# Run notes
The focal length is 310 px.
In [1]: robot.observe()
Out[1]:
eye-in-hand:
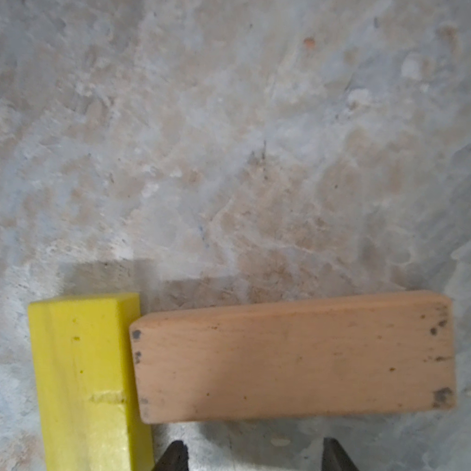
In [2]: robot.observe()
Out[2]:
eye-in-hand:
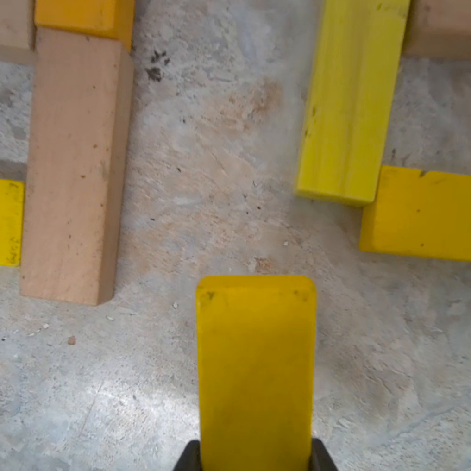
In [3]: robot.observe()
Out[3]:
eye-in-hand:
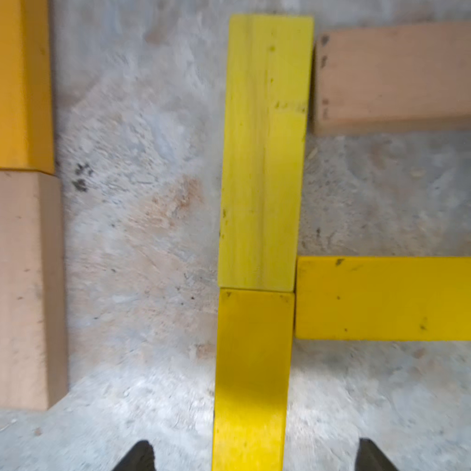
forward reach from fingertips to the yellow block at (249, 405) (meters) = 0.03
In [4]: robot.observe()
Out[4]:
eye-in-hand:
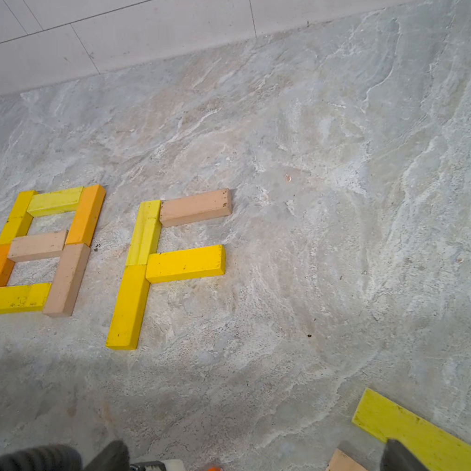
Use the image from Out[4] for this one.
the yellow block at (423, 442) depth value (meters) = 0.23
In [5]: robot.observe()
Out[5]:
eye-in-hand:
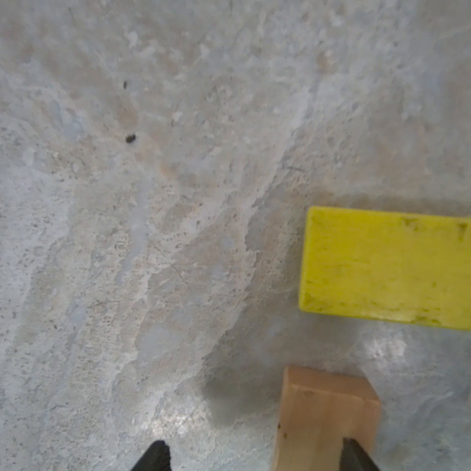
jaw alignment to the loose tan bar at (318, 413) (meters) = 0.02 to the right, 0.01 up
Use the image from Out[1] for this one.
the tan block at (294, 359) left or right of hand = right
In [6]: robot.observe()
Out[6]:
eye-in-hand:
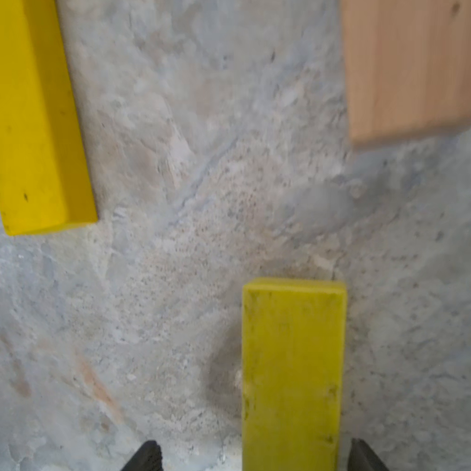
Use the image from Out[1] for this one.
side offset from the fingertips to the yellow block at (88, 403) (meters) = 0.05 to the left
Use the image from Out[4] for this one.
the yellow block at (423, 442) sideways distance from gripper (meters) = 0.13 to the right
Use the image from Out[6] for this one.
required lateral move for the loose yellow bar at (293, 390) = right
